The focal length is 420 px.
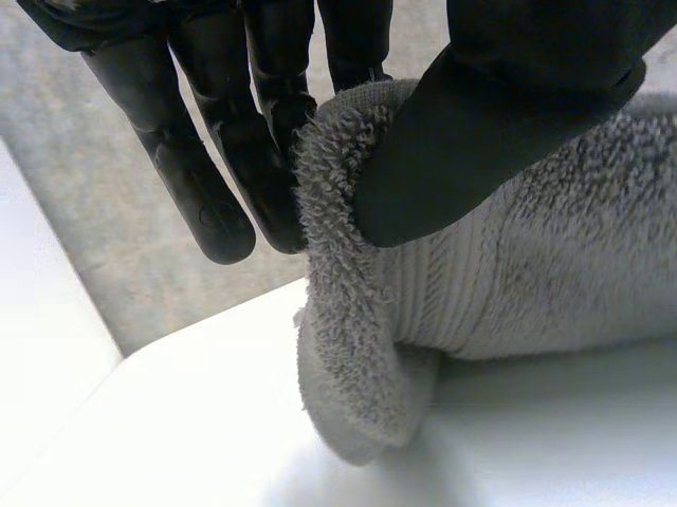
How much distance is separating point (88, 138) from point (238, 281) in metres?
0.287

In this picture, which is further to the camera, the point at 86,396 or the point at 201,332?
the point at 201,332

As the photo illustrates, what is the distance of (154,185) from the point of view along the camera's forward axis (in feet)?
1.948

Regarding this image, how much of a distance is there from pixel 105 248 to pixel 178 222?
0.111m

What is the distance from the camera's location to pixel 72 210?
584 millimetres

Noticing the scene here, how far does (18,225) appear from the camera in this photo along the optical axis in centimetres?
51.0

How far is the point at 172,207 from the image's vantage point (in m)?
0.603

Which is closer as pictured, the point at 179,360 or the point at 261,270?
the point at 179,360

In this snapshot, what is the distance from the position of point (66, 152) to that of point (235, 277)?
28.8cm

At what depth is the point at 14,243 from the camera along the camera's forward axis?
19.21 inches

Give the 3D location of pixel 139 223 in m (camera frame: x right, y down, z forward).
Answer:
(-0.291, -0.049, 0.600)

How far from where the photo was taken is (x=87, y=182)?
0.580 meters

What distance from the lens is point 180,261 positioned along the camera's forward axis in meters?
0.618

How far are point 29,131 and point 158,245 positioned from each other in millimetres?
224

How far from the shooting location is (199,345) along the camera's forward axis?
0.534 metres

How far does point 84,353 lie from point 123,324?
0.312 feet

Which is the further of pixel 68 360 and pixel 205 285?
pixel 205 285

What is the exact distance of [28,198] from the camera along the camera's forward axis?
556 millimetres

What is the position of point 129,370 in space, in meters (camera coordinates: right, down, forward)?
(-0.276, 0.149, 0.542)

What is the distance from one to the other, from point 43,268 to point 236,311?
24.9cm

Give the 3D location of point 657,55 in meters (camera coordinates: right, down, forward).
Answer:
(0.519, -0.330, 0.673)
